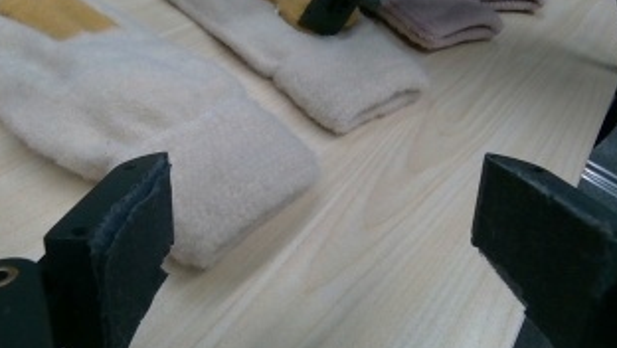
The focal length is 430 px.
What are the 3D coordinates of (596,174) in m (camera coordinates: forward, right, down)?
(1.247, 0.810, 0.002)

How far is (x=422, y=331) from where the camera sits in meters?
0.160

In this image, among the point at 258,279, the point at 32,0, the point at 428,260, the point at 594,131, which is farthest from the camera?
the point at 594,131

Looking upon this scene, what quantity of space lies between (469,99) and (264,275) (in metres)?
0.169

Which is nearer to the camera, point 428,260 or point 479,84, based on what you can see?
point 428,260

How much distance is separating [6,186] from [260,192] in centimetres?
10.0

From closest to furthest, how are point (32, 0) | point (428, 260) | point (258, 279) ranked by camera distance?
point (258, 279) < point (428, 260) < point (32, 0)

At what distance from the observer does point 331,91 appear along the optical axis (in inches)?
8.66

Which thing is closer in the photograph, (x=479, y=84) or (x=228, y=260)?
(x=228, y=260)

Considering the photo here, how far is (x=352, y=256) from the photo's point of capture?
0.569ft

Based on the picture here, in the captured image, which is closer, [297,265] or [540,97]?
[297,265]

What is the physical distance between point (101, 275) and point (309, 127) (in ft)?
0.527

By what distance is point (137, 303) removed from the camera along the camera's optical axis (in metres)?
0.077

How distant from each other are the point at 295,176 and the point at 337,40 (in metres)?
0.114

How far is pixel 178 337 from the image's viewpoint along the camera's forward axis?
0.462 feet

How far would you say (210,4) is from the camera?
260mm

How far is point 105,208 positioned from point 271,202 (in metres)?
0.093

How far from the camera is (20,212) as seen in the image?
0.156 m

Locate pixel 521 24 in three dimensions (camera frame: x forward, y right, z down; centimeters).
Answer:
(33.5, 16.5, -11.6)

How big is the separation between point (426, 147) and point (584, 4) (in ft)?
0.919

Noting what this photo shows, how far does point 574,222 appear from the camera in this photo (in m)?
0.075

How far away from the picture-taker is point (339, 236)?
17.8cm

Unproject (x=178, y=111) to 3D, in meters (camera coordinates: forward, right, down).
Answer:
(0.178, -0.055, -0.026)
